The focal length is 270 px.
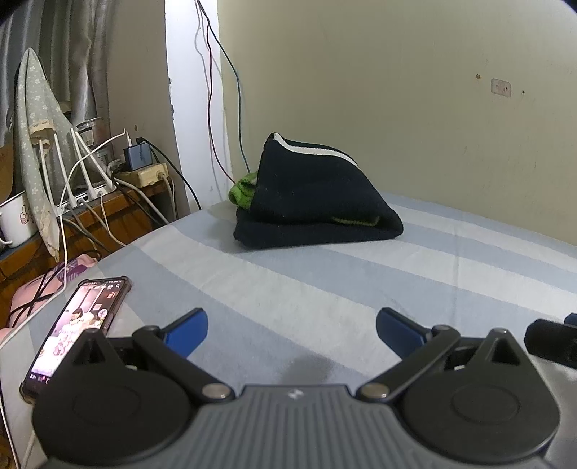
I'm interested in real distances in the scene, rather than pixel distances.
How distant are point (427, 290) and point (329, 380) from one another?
14.0 centimetres

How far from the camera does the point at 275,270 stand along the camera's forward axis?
28.9 centimetres

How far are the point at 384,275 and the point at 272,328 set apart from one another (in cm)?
13.1

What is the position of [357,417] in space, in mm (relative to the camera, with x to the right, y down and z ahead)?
(14, 38, 49)

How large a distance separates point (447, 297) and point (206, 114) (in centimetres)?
65.2

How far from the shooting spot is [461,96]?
342mm

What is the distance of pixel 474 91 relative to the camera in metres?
0.323

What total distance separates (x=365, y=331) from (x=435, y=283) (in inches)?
4.10

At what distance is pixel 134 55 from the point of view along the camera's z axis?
1.676 feet

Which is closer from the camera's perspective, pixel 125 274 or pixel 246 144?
pixel 125 274

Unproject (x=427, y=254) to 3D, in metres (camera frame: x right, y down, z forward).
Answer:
(0.161, 0.009, 0.299)

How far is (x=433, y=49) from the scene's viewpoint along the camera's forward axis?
1.070ft

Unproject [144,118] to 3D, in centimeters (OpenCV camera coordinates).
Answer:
(-42.1, -35.7, 59.5)

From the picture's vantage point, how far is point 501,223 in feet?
1.191

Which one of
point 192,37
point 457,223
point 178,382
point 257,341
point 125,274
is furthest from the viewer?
point 192,37

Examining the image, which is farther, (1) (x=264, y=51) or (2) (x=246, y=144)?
(2) (x=246, y=144)

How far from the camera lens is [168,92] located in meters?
0.498

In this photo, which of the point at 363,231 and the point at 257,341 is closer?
the point at 257,341

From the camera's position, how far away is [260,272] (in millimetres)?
288

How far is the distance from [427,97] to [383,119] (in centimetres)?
9.8

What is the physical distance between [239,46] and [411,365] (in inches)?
28.73

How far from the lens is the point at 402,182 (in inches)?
19.16

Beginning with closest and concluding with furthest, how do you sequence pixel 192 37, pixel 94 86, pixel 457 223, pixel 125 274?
pixel 125 274 < pixel 457 223 < pixel 192 37 < pixel 94 86
